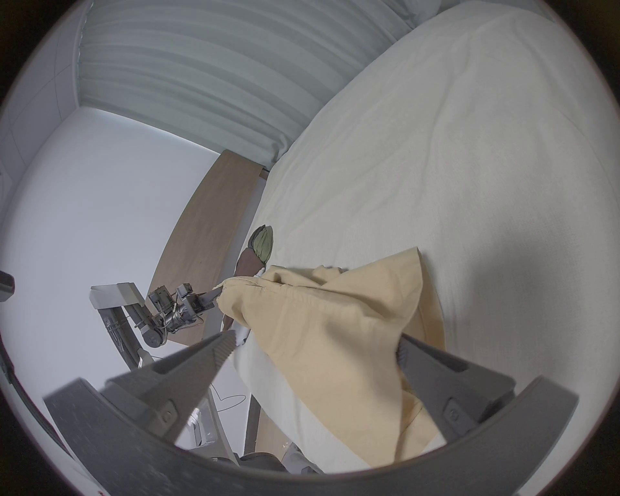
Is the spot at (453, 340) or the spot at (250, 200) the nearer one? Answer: spot at (453, 340)
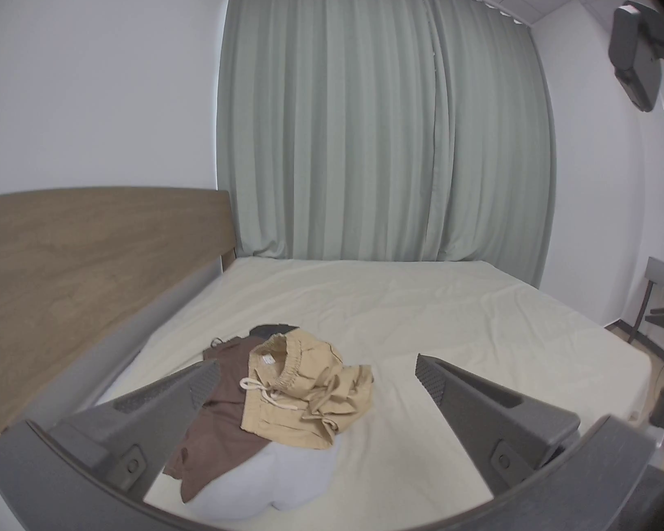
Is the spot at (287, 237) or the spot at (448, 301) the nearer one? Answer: spot at (448, 301)
